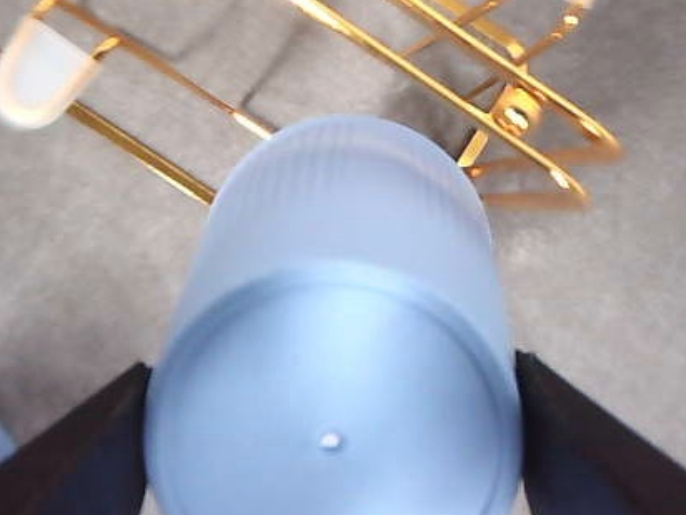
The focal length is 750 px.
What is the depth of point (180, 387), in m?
0.11
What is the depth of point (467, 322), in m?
0.11
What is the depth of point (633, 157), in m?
0.32
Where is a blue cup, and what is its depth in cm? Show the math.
Pixel: (333, 407)
Opposite edges: (162, 360), (510, 360)
Span in pixels = 510 − 162 = 348 px
Physical span ≈ 5.0 cm
Depth = focal length × physical span / span in pixels = 750 × 5.0 / 348 = 10.8 cm
